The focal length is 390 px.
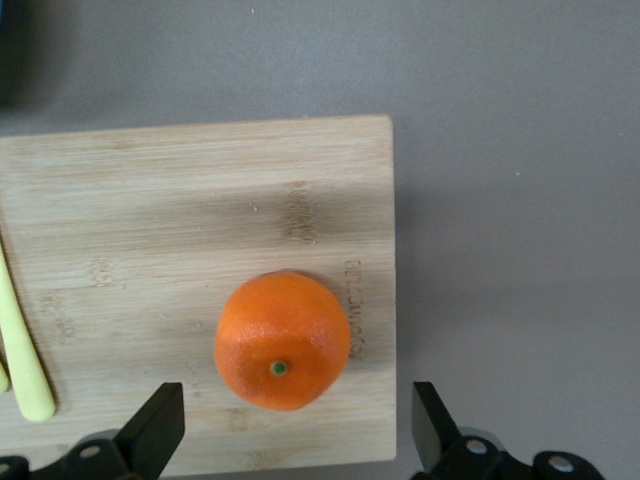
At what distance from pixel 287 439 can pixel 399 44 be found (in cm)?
26.5

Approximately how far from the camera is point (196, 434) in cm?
26.7

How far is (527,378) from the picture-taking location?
0.278 m

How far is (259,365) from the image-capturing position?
19.0 cm

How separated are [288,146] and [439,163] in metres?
0.092

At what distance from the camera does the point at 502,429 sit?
28.8 cm

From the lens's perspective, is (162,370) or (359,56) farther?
(162,370)

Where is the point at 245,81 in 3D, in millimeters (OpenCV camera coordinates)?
(-44, -93, 220)

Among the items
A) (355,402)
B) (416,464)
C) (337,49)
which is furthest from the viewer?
(416,464)

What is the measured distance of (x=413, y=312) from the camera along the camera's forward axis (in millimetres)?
261

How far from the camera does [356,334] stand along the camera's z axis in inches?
9.93

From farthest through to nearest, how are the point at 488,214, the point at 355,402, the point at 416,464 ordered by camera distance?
1. the point at 416,464
2. the point at 355,402
3. the point at 488,214

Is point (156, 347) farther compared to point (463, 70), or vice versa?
point (156, 347)

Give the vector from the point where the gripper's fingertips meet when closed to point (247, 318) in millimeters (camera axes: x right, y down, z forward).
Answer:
(-28, -25, 30)

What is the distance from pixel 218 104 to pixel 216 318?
0.130 m

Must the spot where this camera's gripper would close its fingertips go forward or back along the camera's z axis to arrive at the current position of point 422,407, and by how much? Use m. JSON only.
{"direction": "back", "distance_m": 0.033}

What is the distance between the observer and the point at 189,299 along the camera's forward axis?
0.240m

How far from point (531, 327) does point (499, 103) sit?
0.500ft

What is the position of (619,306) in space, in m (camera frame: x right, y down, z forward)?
(0.206, 0.043, 0.267)

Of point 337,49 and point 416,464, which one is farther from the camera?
point 416,464

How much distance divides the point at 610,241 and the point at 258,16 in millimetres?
261

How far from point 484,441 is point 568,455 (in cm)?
1.9

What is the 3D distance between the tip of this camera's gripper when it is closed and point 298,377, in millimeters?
29

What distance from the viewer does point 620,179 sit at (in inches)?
9.61

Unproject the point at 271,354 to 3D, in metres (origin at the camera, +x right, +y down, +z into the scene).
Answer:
(-0.025, 0.054, 0.189)

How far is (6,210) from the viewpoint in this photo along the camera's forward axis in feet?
0.724

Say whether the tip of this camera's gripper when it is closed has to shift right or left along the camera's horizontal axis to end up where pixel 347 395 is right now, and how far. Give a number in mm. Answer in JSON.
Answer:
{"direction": "right", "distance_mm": 27}
